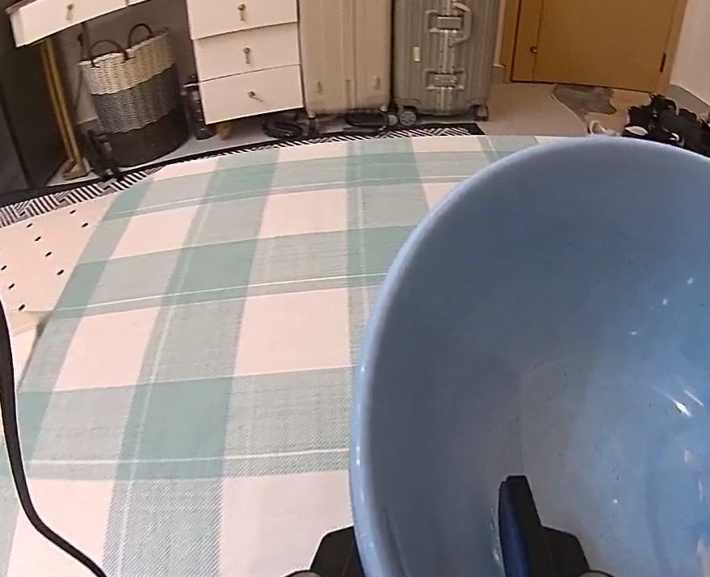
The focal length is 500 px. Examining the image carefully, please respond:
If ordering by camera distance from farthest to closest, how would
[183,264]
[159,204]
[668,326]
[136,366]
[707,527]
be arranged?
1. [159,204]
2. [183,264]
3. [136,366]
4. [668,326]
5. [707,527]

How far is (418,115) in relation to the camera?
6.311 feet

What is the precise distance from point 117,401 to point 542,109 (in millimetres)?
2189

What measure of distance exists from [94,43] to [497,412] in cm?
238.5

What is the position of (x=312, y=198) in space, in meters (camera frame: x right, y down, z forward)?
(-0.048, -0.098, 0.527)

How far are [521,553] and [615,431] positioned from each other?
8.7 centimetres

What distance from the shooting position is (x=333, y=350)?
359mm

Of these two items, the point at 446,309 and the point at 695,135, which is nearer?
the point at 446,309

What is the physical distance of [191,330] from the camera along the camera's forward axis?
38.9 centimetres

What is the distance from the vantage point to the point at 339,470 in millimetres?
285

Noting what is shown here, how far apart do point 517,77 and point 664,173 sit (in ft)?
8.534

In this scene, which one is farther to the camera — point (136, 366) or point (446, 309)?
point (136, 366)

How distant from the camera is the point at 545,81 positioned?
2.388 meters

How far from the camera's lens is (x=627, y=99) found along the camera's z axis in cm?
224.0

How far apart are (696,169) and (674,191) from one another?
1.1cm

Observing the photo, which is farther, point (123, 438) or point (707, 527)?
point (123, 438)

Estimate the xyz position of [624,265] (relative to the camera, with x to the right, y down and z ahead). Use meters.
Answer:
(0.090, -0.010, 0.147)

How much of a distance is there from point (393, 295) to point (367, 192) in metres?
0.437

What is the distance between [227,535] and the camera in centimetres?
25.7

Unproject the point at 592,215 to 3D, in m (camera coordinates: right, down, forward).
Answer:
(0.073, -0.025, 0.141)

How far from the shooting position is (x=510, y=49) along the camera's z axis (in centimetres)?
227.0

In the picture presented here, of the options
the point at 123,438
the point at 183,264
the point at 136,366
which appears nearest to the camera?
the point at 123,438

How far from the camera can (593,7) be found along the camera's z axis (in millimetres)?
2083
